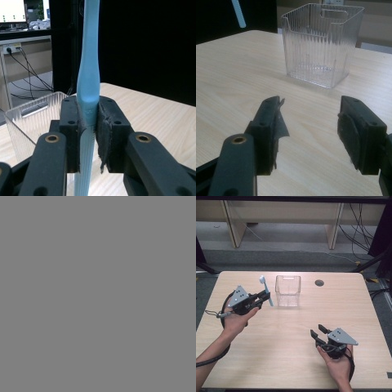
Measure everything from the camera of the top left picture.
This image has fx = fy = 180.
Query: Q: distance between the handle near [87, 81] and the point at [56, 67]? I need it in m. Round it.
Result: 1.37 m
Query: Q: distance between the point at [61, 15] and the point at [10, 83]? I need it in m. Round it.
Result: 1.05 m
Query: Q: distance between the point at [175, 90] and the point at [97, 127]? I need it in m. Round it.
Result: 0.93 m
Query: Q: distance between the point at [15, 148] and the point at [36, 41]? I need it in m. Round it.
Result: 1.41 m
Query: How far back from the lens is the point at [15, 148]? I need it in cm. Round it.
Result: 25 cm
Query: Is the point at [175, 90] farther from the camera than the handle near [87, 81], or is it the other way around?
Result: the point at [175, 90]
